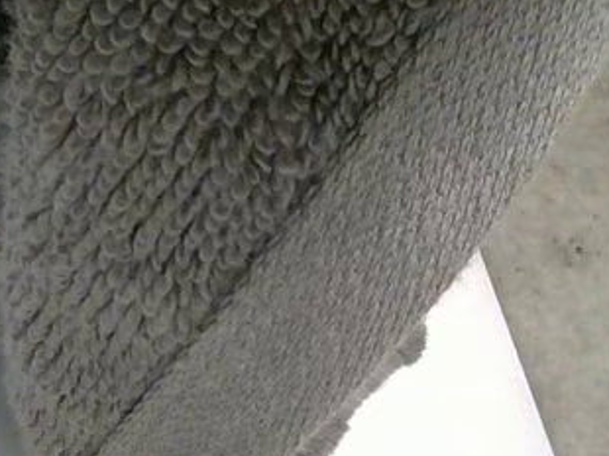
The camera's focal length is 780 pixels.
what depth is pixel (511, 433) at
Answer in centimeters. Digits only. 58.6
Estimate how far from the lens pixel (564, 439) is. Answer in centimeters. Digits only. 63.6
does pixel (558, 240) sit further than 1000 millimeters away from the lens nope
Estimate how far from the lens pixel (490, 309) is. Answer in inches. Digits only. 25.6
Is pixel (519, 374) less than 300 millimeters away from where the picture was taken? nope
